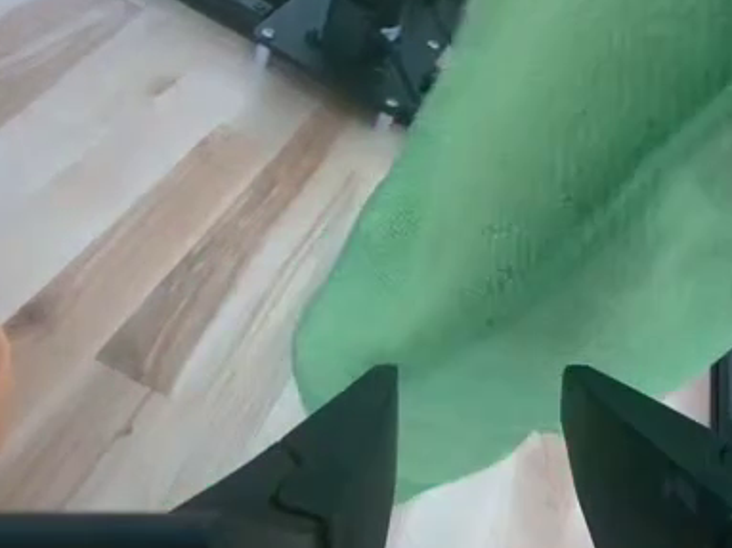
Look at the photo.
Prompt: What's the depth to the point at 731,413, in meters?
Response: 0.407 meters

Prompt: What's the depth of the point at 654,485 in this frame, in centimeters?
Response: 7.0 centimeters

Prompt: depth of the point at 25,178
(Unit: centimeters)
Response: 36.4 centimeters

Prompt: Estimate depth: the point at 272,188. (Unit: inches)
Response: 16.4 inches

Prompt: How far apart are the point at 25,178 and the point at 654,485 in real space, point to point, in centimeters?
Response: 37.7 centimeters

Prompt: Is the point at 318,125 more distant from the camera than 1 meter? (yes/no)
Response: No

